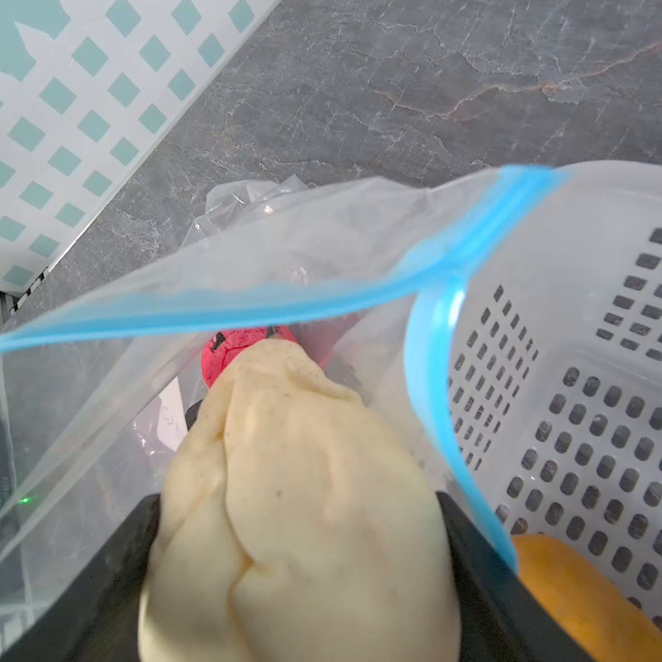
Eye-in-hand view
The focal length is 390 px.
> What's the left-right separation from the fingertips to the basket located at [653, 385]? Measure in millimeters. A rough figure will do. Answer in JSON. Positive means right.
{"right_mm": 179}
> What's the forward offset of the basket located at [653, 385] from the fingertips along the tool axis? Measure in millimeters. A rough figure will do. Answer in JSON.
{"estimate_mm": 91}
